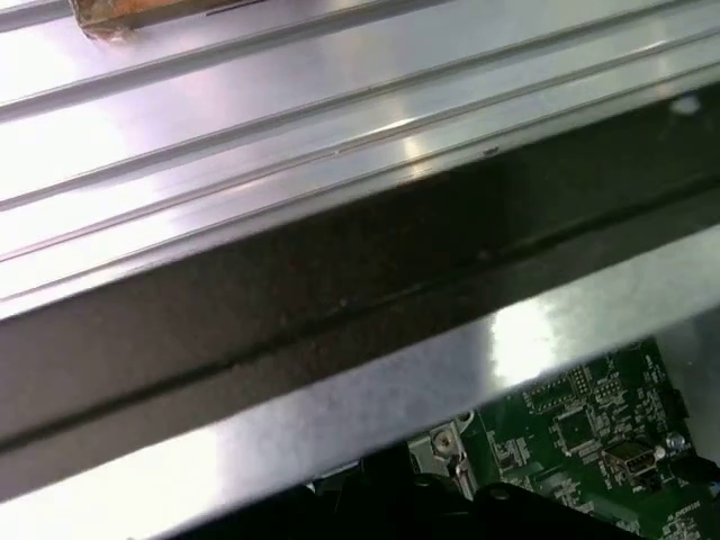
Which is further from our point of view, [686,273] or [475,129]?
[475,129]

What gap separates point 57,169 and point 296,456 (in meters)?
0.212

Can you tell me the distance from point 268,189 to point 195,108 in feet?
0.162

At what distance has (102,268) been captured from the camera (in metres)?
0.194

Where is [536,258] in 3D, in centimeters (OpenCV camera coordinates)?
(1.5, -0.1, 3.6)

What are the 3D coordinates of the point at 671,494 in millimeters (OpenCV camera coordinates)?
(140, 98, 197)

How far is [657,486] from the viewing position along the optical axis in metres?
0.195

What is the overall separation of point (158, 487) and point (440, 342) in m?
0.023

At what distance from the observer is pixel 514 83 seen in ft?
0.733

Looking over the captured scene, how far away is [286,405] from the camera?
33 mm

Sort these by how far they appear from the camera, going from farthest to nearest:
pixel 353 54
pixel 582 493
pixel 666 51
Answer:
pixel 666 51
pixel 353 54
pixel 582 493

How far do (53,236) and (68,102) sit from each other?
0.195ft

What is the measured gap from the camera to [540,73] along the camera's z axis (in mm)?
226

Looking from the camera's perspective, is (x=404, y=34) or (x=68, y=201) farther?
(x=404, y=34)

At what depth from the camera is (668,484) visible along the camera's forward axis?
0.646 ft

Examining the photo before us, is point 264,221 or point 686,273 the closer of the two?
point 686,273

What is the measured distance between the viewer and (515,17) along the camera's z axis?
225 mm

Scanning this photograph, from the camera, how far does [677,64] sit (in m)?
0.236

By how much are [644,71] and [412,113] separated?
130mm

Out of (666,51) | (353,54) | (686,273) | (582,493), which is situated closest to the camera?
(686,273)

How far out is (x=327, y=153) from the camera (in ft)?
0.689

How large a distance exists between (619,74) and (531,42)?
0.051 metres

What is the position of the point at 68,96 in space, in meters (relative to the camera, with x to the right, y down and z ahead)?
(-0.128, -0.079, 0.195)
